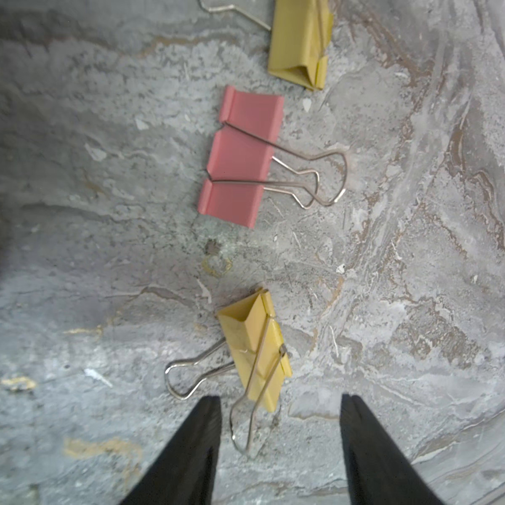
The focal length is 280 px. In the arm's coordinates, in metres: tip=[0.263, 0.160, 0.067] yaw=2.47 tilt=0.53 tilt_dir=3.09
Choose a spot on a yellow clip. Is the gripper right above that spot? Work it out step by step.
Yellow clip: pixel (254, 346)
Going straight down, the gripper lands at: (249, 355)
Gap right in the picture ≈ 0.001 m
Gap up in the picture ≈ 0.005 m
Picture right, in the arm's axes = (cos(yaw), sin(yaw)) = (cos(2.47), sin(2.47)) = (-0.783, 0.622)
Picture up, in the arm's axes = (-sin(yaw), cos(yaw)) = (-0.622, -0.783)
Move = gap right * picture right + gap up * picture up = 0.001 * (-0.783, 0.622) + 0.005 * (-0.622, -0.783) = (-0.004, -0.003) m
Goal = tip + move = (0.263, 0.160) + (-0.004, -0.003) = (0.259, 0.157) m
Length of the move = sqrt((-0.004)^2 + (-0.003)^2) = 0.005 m
Lined up (within 0.02 m)? 0.005 < 0.02, so yes
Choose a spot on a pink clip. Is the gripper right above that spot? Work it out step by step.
Pink clip: pixel (241, 160)
Going straight down, the gripper lands at: (249, 355)
Gap right in the picture ≈ 0.000 m
Gap up in the picture ≈ 0.080 m
Picture right, in the arm's axes = (cos(yaw), sin(yaw)) = (cos(2.47), sin(2.47)) = (-0.783, 0.622)
Picture up, in the arm's axes = (-sin(yaw), cos(yaw)) = (-0.622, -0.783)
Move = gap right * picture right + gap up * picture up = 0.000 * (-0.783, 0.622) + 0.080 * (-0.622, -0.783) = (-0.050, -0.063) m
Goal = tip + move = (0.263, 0.160) + (-0.050, -0.063) = (0.213, 0.097) m
Length of the move = sqrt((-0.050)^2 + (-0.063)^2) = 0.080 m
Lined up (within 0.02 m)? 0.080 >= 0.02, so no
